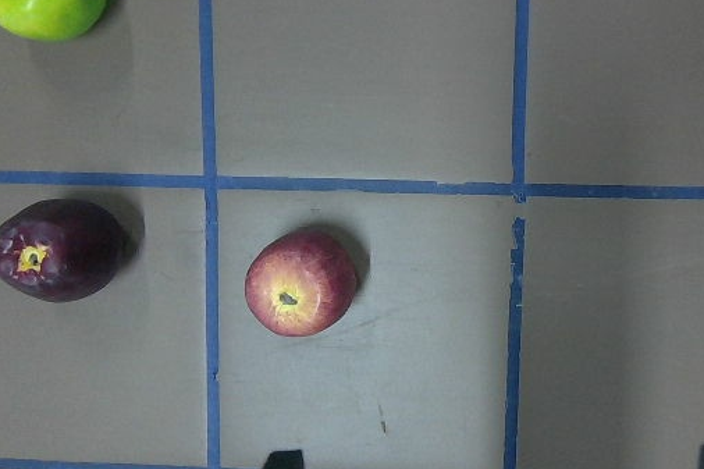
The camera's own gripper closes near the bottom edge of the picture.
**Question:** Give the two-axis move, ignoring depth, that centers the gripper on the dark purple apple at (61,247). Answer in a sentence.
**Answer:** Correction is 27.9 cm left and 1.3 cm up.

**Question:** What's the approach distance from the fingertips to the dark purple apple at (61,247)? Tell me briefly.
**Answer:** Approx. 28.3 cm.

